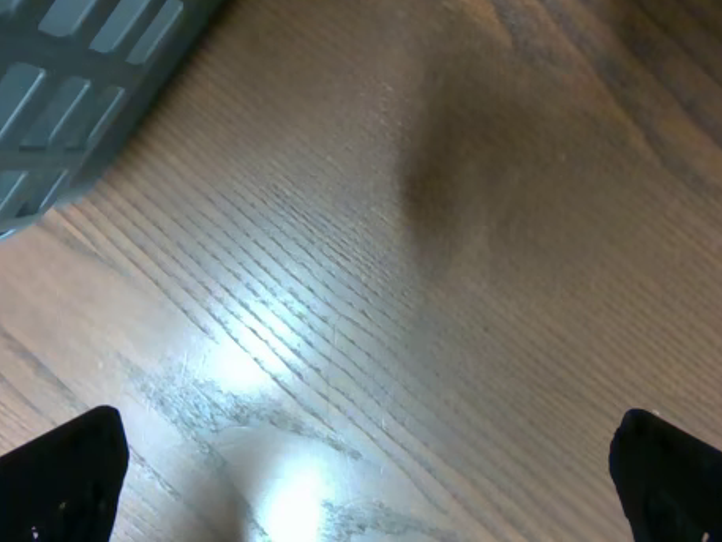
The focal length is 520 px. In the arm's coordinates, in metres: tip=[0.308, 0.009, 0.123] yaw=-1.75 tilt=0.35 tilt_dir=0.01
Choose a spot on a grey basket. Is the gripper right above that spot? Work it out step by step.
Grey basket: at (15, 62)
Spot straight below the gripper: (384, 301)
Error right in the picture ≈ -0.089 m
Error up in the picture ≈ 0.077 m
Picture right, in the arm's axes = (cos(yaw), sin(yaw)) = (cos(-1.75), sin(-1.75)) = (-0.178, -0.984)
Picture up, in the arm's axes = (-sin(yaw), cos(yaw)) = (0.984, -0.178)
Move = error right × picture right + error up × picture up = -0.089 × (-0.178, -0.984) + 0.077 × (0.984, -0.178) = (0.092, 0.074) m
Goal = tip + move = (0.308, 0.009) + (0.092, 0.074) = (0.400, 0.083) m
Length of the move = √(0.092² + 0.074²) = 0.118 m
Lined up (within 0.02 m)? 0.118 ≥ 0.02, so no
